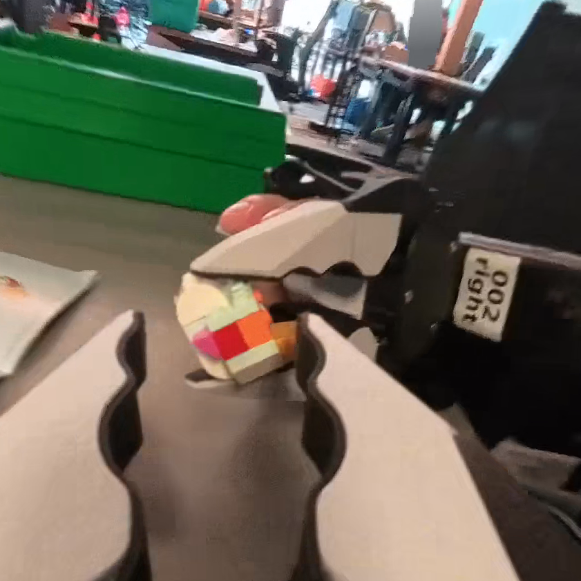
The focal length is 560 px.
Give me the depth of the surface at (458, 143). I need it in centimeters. Roughly 114.1 cm.
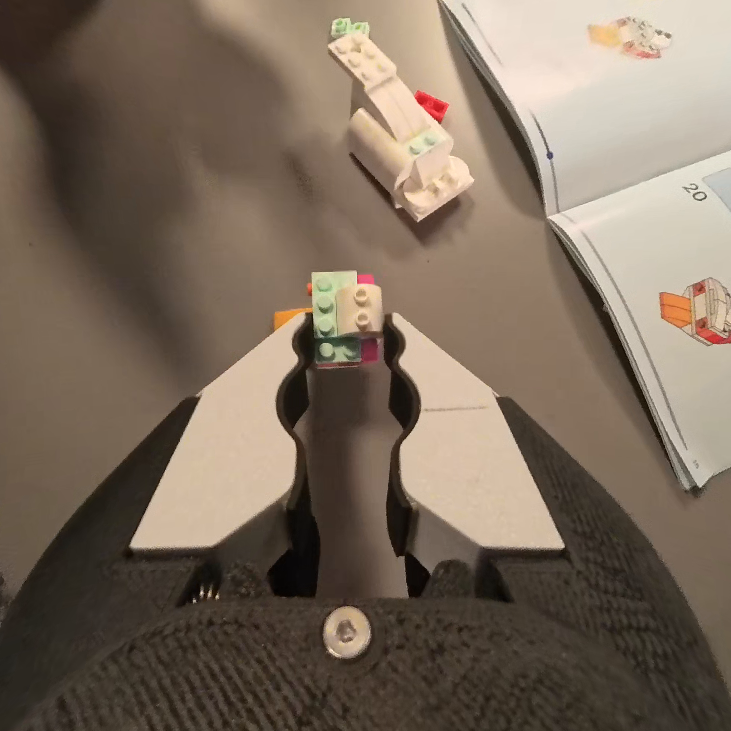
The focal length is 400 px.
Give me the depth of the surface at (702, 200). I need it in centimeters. Roughly 17.8 cm.
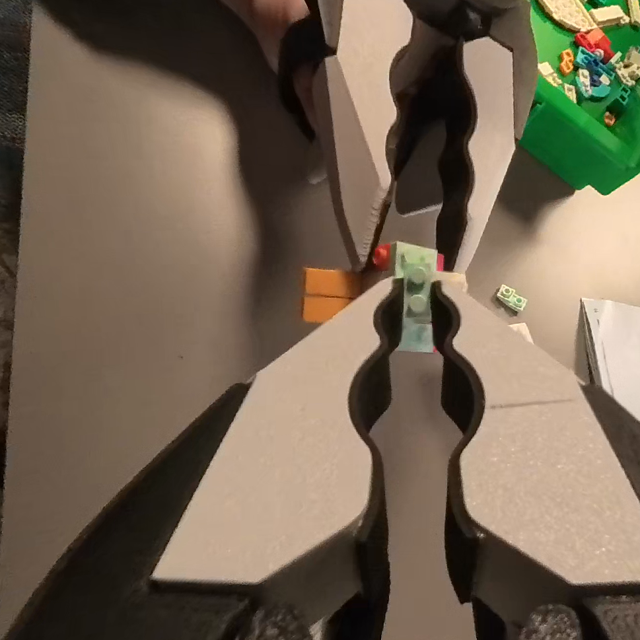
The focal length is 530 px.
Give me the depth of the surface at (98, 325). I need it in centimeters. Roughly 23.7 cm.
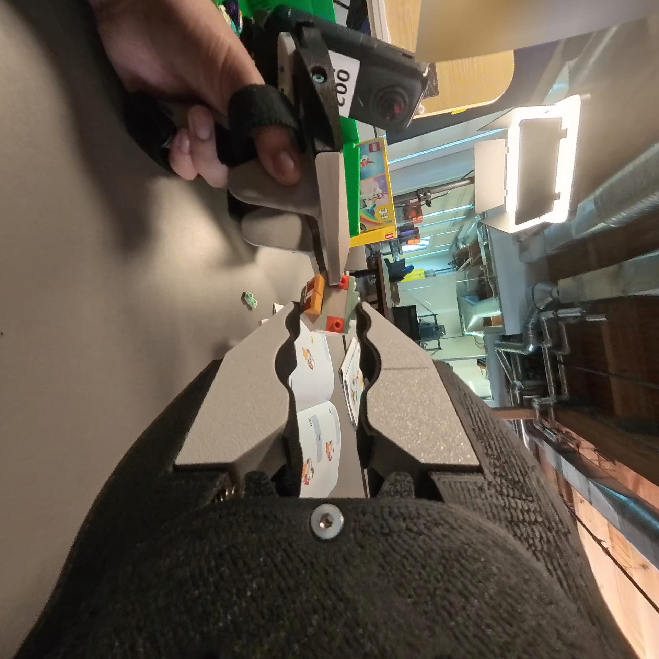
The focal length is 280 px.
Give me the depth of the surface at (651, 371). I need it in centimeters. Roughly 311.2 cm.
